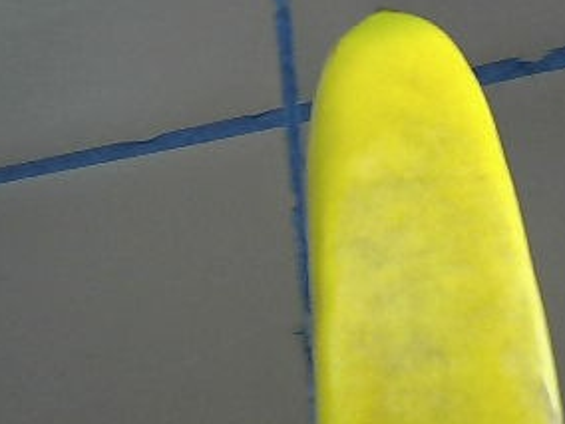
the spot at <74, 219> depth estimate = 555mm.
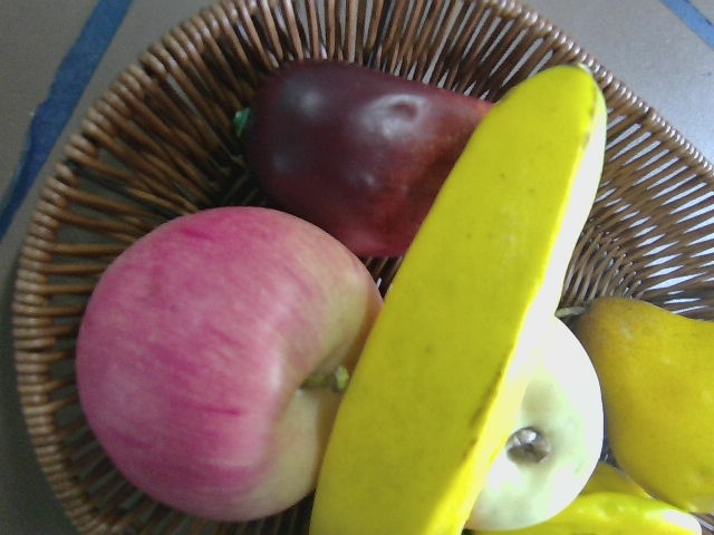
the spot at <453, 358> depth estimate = 116mm.
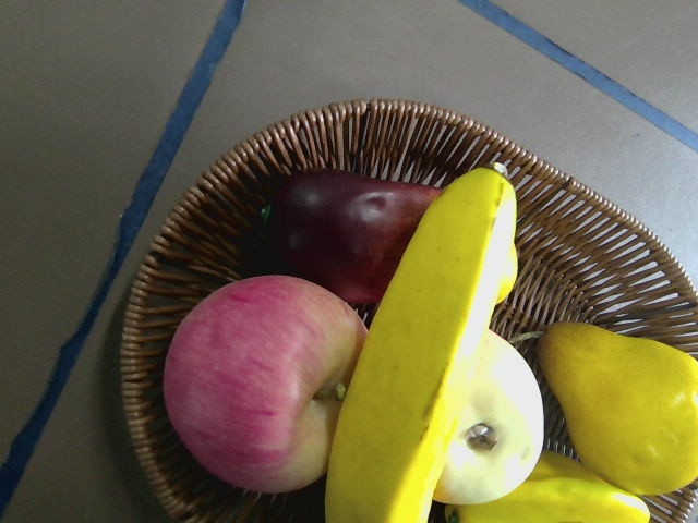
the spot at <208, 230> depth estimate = 221mm.
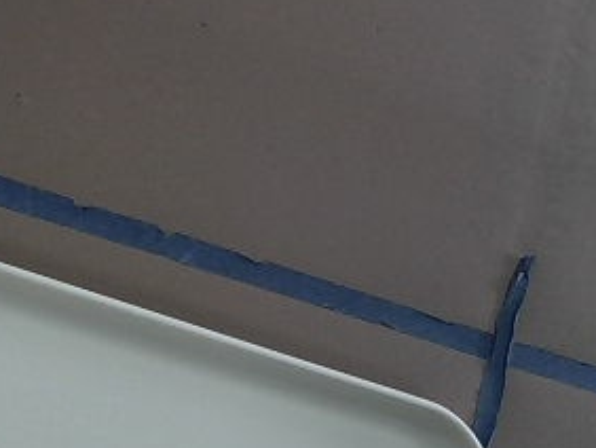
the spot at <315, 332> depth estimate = 354mm.
